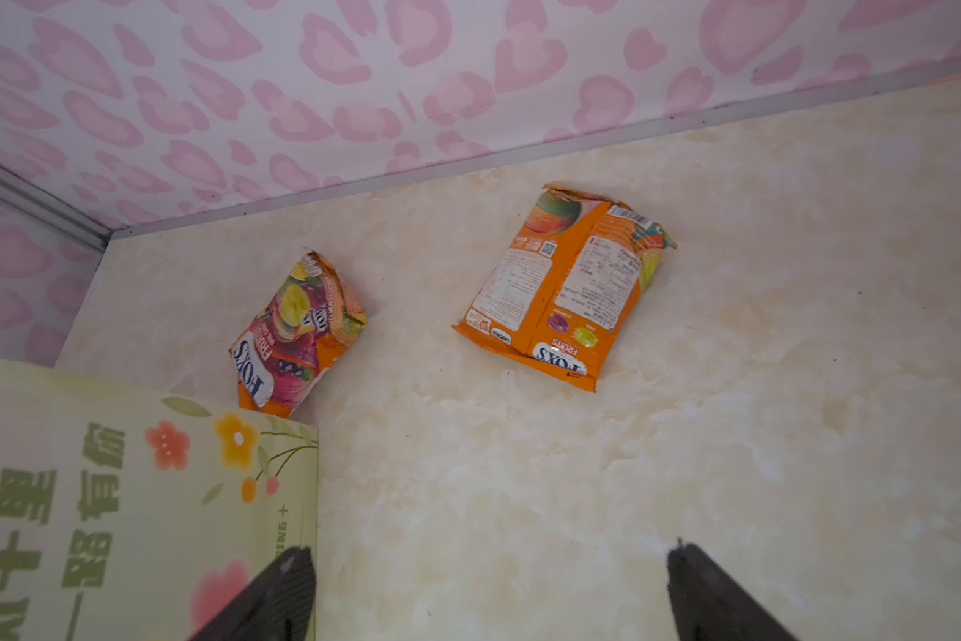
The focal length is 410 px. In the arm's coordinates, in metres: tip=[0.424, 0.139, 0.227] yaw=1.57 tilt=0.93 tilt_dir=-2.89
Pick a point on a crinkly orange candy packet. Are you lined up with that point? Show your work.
Crinkly orange candy packet: pixel (564, 286)
Spot straight below the gripper: (589, 548)
Offset right in the image ≈ 0.001 m
Offset up in the image ≈ 0.173 m
Image right, in the arm's axes = (cos(yaw), sin(yaw)) = (cos(1.57), sin(1.57)) = (0.001, 1.000)
Image up, in the arm's axes = (-sin(yaw), cos(yaw)) = (-1.000, 0.001)
Move = offset right × image right + offset up × image up = 0.001 × (0.001, 1.000) + 0.173 × (-1.000, 0.001) = (-0.173, 0.001) m
Target = tip + move = (0.424, 0.139) + (-0.173, 0.001) = (0.251, 0.140) m
Length of the move = √((-0.173)² + 0.001²) = 0.173 m
Lined up (within 0.02 m)? 0.173 ≥ 0.02, so no
